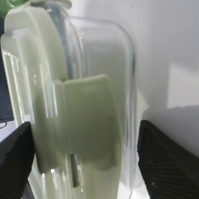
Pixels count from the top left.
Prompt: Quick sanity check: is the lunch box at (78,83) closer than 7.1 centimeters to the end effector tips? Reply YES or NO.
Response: YES

